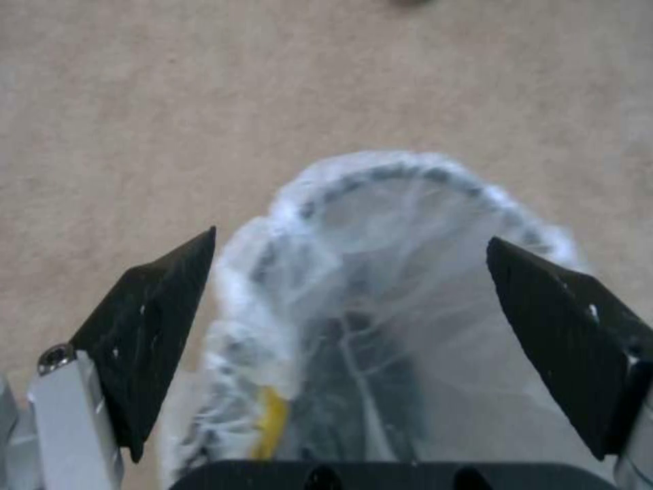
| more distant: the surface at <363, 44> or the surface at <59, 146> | surface at <363, 44> |
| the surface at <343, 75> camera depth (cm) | 56.4 |
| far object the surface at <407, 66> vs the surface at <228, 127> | surface at <407, 66> |
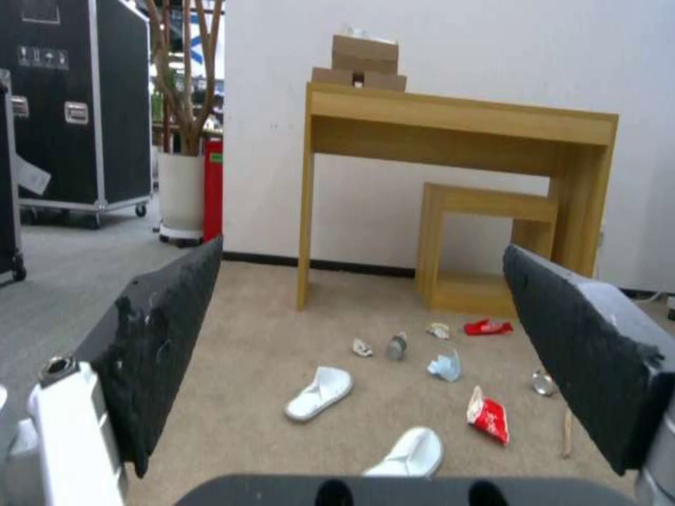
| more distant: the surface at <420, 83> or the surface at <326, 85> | surface at <420, 83> |
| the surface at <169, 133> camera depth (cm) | 266.6 |
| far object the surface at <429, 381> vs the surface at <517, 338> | surface at <517, 338> |
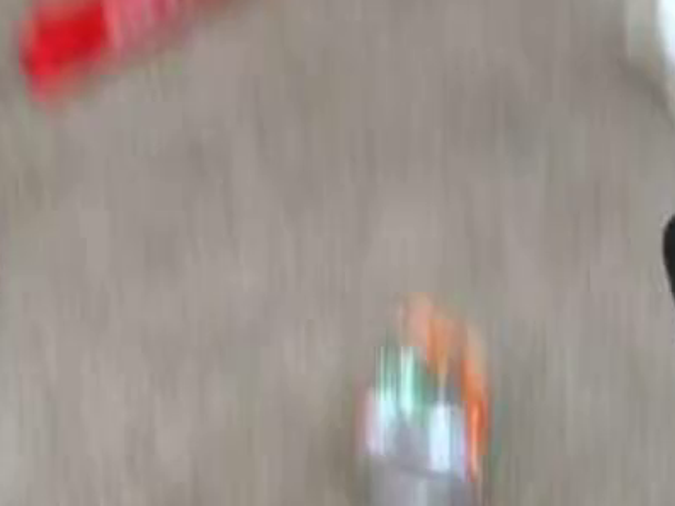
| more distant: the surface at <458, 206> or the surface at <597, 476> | surface at <458, 206> |
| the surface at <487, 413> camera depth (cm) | 49.3 |
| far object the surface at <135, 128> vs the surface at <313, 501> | surface at <135, 128> |
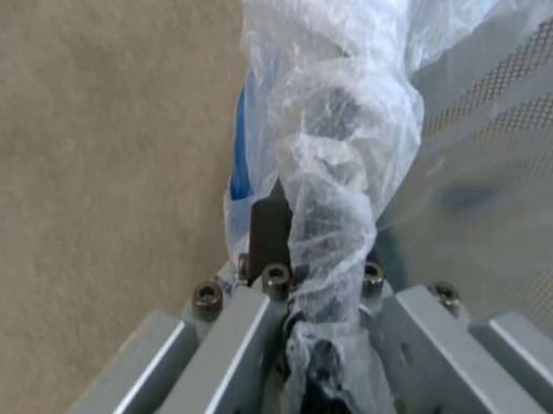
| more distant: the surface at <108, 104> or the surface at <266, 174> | surface at <108, 104> |
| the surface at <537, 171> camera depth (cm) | 21.1 |
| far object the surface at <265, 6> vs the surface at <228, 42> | surface at <228, 42> |
